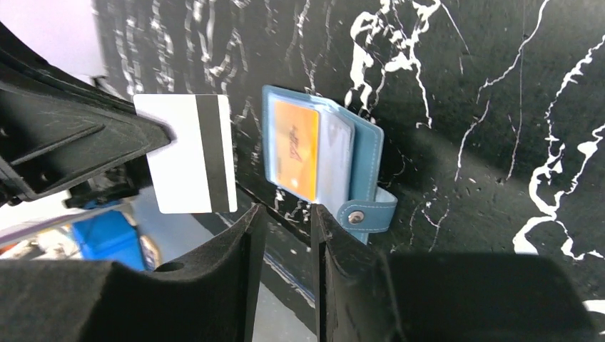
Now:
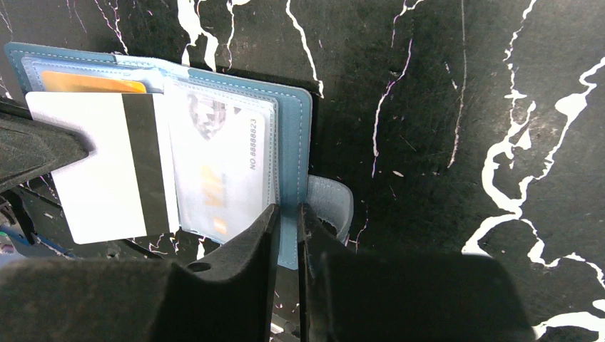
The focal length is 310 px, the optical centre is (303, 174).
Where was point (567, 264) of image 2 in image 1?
[590, 259]
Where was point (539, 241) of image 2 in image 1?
[569, 238]
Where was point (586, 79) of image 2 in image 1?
[596, 133]
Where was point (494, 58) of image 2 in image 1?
[539, 115]
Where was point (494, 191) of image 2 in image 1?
[537, 199]
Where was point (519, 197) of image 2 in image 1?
[554, 204]
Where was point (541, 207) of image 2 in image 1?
[570, 213]
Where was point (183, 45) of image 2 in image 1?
[349, 88]
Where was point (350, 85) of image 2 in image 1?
[448, 122]
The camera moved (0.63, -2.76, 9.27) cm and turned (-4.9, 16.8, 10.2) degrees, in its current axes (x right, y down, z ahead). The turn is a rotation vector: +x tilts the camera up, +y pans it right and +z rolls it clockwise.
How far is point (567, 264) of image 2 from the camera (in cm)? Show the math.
Same point in image 1: (590, 259)
Lens distortion: small
With the camera's turn undone = (590, 259) rotated by (4.9, -16.8, -10.2) degrees = (458, 184)
Disparity in x = 458 − 567 = -109 px
Pixels from centre = 458 − 303 = 155 px
Depth = (focal length × move right − pixels from centre × move ahead) / disparity = (310 × 0.63 − 155 × 9.27) / (-109) = (195.3 − 1436.85) / (-109) = -1241.55 / (-109) = 11.4 cm
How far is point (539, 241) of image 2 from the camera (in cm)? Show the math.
Same point in image 1: (569, 238)
Lens distortion: small
With the camera's turn undone = (569, 238) rotated by (4.9, -16.8, -10.2) degrees = (442, 170)
Disparity in x = 442 − 539 = -97 px
Pixels from centre = 442 − 303 = 139 px
Depth = (focal length × move right − pixels from centre × move ahead) / disparity = (310 × 0.63 − 139 × 9.27) / (-97) = (195.3 − 1288.53) / (-97) = -1093.23 / (-97) = 11.3 cm
